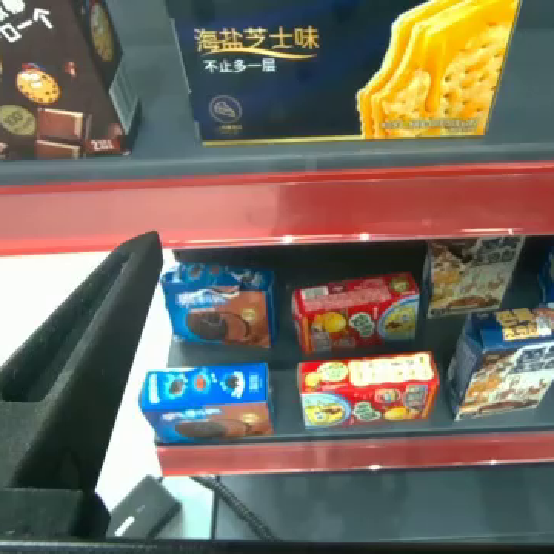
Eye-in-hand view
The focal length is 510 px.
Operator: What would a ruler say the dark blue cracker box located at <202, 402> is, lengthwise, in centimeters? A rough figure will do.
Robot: 13 cm.
